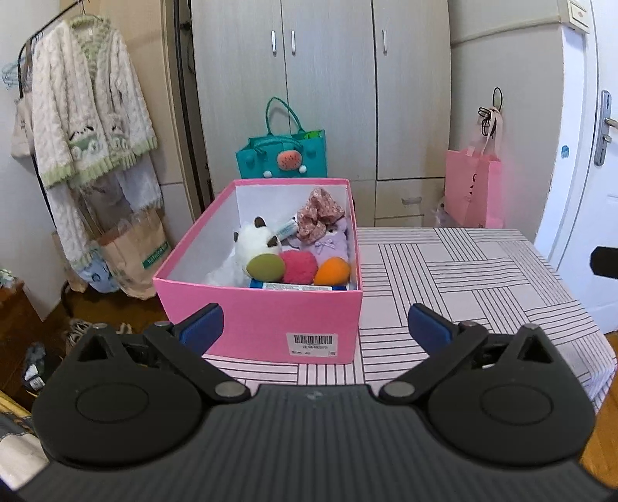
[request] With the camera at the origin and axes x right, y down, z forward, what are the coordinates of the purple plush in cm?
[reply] (3.2, 0.9, 44.9)
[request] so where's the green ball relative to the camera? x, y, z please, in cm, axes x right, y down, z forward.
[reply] (-6.4, 3.8, 38.2)
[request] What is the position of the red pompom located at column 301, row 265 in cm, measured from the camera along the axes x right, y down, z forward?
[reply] (-1.6, 3.8, 40.4)
